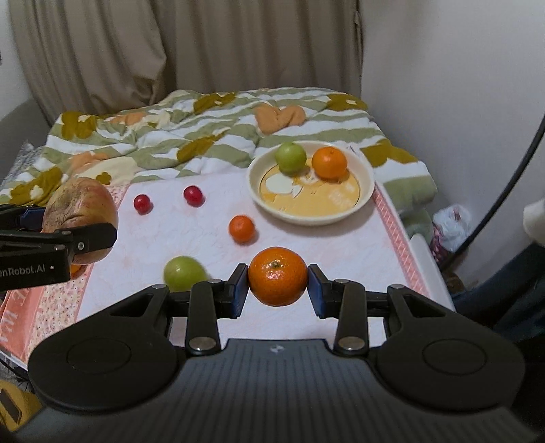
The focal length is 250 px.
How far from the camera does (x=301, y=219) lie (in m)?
0.325

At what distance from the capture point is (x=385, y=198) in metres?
0.376

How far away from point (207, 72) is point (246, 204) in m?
1.301

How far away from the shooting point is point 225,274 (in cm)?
31.0

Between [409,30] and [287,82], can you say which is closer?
[409,30]

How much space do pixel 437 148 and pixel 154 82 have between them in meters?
1.421

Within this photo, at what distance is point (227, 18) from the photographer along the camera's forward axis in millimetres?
1094

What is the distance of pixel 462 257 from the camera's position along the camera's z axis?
681 millimetres

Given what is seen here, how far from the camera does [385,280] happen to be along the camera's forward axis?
0.286 meters

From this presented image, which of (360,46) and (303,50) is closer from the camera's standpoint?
(360,46)

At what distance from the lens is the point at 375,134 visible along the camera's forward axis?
2.824 ft

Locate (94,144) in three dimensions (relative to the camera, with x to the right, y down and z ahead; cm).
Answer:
(-83.2, -29.8, 91.8)

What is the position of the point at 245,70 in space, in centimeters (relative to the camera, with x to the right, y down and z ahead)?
(-18.1, -82.6, 134.6)

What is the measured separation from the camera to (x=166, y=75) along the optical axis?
1253 mm

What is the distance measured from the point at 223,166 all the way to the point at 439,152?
2.446ft

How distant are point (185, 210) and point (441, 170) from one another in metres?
0.840

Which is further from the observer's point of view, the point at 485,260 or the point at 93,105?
the point at 93,105

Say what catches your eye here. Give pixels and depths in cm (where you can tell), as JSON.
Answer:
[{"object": "table", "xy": [340, 248], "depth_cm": 32.9}, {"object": "cream bowl", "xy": [366, 190], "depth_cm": 37.1}, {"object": "mandarin", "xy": [278, 276], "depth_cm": 12.2}, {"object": "small green apple", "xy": [291, 158], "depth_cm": 41.4}, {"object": "orange", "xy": [329, 163], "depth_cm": 39.9}, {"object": "black cable", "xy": [499, 199]}]
